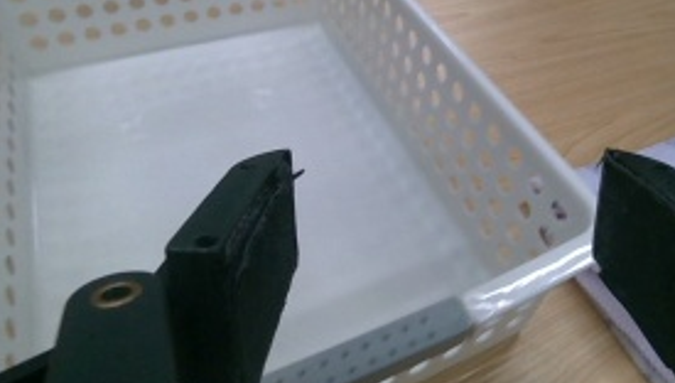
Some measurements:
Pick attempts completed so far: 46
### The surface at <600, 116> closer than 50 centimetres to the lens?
yes

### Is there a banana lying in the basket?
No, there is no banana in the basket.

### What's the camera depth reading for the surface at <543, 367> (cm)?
22.4 centimetres

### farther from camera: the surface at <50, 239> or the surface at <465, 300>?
the surface at <50, 239>

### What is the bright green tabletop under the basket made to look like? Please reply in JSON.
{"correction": "The tabletop is not bright green; it is light brown.", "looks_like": "wood grain"}

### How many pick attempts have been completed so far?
So far, 46 pick attempts have been completed.

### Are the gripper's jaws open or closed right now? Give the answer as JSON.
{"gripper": "open"}

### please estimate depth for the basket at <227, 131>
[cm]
31.5 centimetres

